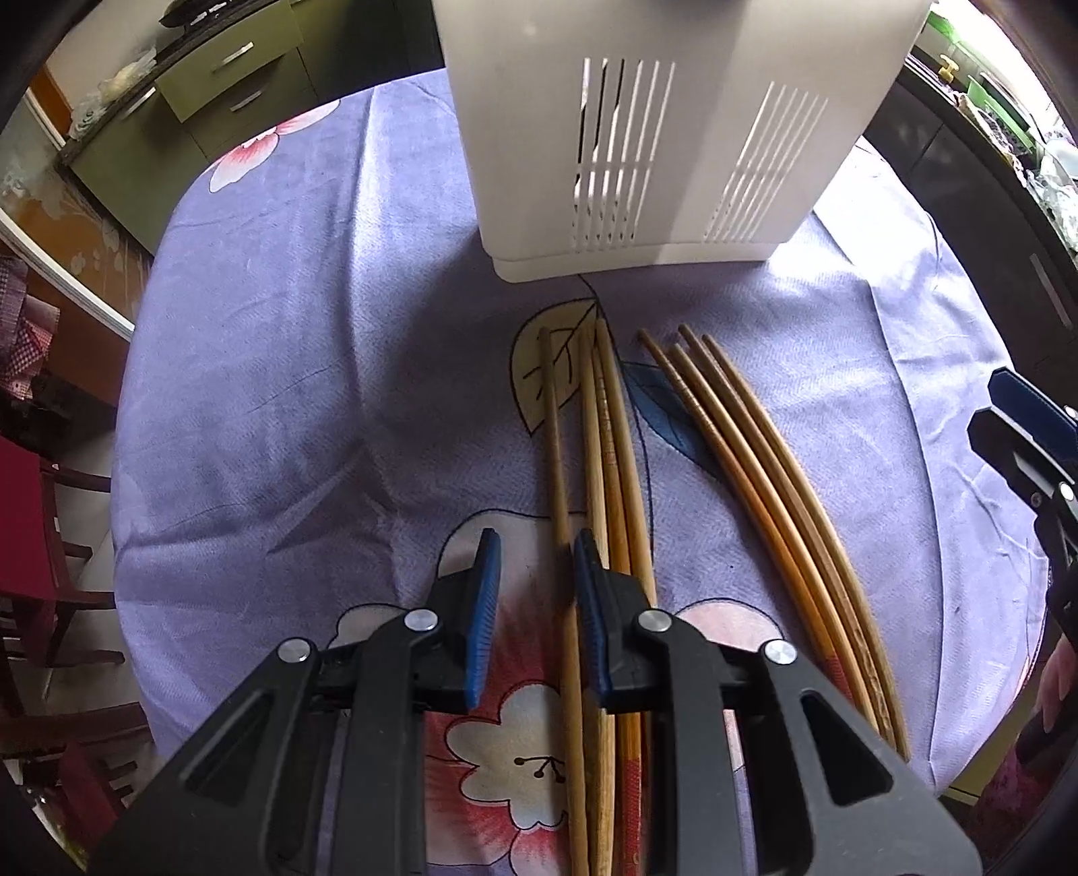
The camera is 13.6cm above the table.
